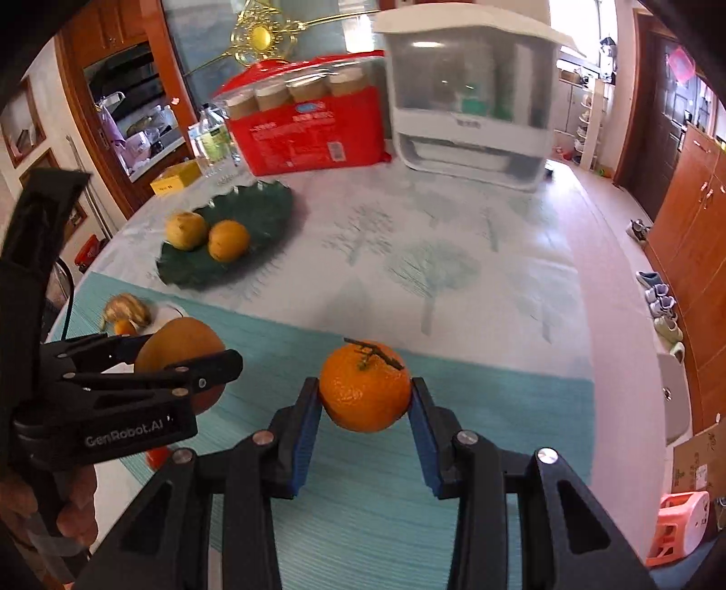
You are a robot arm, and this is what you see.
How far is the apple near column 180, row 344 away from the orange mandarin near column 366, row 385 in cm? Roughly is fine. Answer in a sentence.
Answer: I get 10 cm.
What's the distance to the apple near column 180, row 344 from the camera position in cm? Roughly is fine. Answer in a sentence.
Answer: It's roughly 13 cm from the lens.
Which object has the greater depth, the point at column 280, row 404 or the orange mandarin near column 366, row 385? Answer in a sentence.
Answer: The point at column 280, row 404 sits farther back.
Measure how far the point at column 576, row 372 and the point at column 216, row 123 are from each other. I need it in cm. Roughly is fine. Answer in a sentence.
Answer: I get 87 cm.
